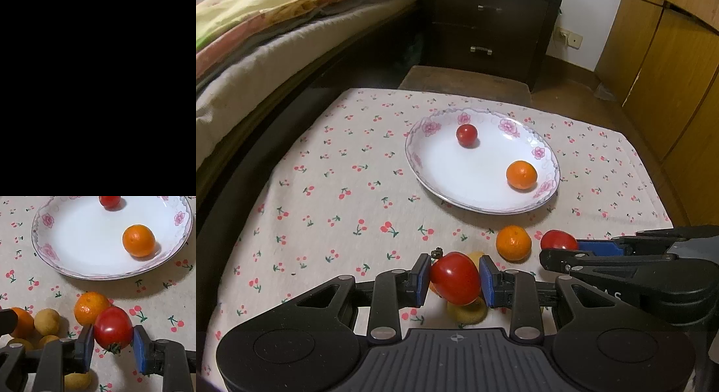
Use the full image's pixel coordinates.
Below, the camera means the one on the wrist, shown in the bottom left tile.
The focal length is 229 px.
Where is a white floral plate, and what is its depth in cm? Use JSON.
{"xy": [60, 248], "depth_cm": 25.8}
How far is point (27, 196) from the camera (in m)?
0.35
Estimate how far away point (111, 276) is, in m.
0.20
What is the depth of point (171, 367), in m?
0.08
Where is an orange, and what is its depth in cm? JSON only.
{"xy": [138, 241], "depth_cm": 22.1}
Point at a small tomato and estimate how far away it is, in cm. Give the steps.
Location: (109, 197)
Opposite edges: (98, 198), (121, 198)
Size in the image = 121 - 98 = 23 px
Actual size ≈ 2.9 cm
Depth = focal length * actual size / size in the image = 229 * 2.9 / 23 = 28.9 cm
